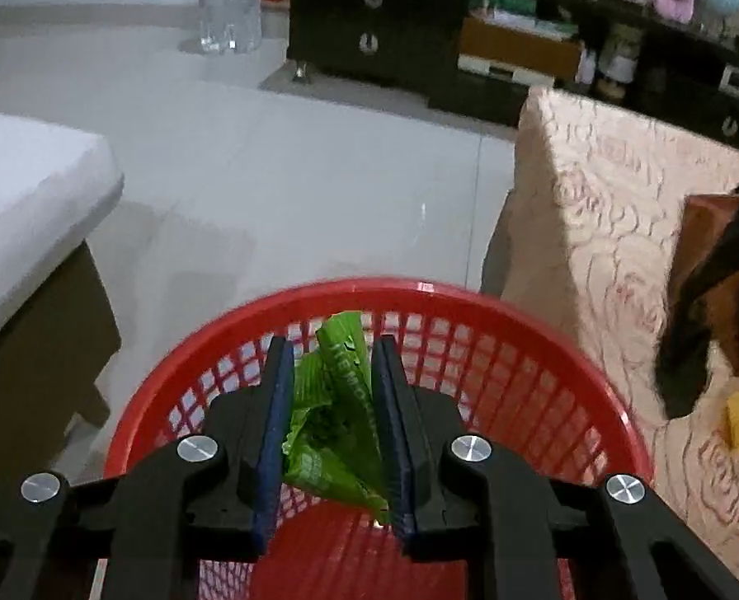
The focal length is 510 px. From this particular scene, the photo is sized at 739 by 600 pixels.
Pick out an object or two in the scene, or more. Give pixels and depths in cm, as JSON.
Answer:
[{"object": "dark TV cabinet", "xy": [410, 11], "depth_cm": 124.4}, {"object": "red plastic basket", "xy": [543, 400], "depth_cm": 23.9}, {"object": "crumpled green wrapper", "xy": [336, 424], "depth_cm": 13.0}]

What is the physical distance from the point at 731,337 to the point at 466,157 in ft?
3.904

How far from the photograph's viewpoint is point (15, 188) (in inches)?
12.98

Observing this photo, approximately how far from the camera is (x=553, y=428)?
23.4 cm

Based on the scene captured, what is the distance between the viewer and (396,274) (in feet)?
3.106

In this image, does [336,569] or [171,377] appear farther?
[336,569]

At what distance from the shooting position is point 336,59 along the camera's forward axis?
4.514ft

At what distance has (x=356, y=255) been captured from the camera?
97.0 centimetres

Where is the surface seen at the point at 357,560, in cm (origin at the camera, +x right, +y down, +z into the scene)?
(-0.5, 17.8, 31.6)

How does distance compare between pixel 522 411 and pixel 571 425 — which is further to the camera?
pixel 522 411

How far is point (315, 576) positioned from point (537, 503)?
11.17 inches

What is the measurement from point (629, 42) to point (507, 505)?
165.3 cm

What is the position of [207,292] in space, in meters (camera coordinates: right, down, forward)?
(-0.279, -0.008, 0.853)

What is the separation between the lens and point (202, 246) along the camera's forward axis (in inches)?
36.71

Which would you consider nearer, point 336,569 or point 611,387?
point 611,387

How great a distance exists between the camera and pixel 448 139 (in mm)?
1314

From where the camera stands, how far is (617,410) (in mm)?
200

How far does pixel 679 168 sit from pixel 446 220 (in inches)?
23.07
